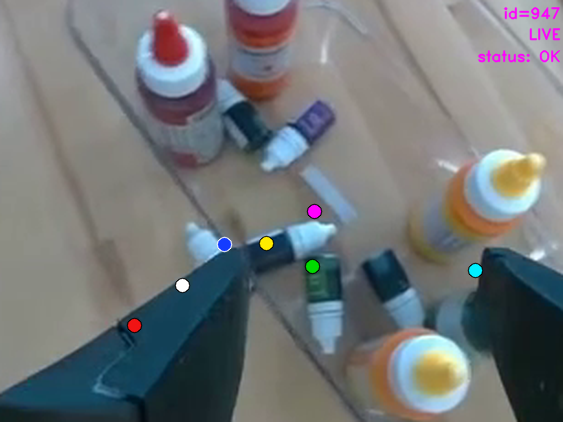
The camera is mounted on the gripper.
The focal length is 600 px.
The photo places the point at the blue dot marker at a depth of 32.5 cm.
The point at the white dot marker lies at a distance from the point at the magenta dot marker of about 24.3 cm.
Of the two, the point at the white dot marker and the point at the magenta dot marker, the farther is the point at the magenta dot marker.
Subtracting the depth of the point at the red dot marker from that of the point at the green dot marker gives 22.8 cm.
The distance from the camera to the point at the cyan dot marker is 32.7 cm.
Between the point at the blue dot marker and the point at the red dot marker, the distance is 24.9 cm.
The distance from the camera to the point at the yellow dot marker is 30.9 cm.
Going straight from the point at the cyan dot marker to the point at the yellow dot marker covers 11.8 cm.
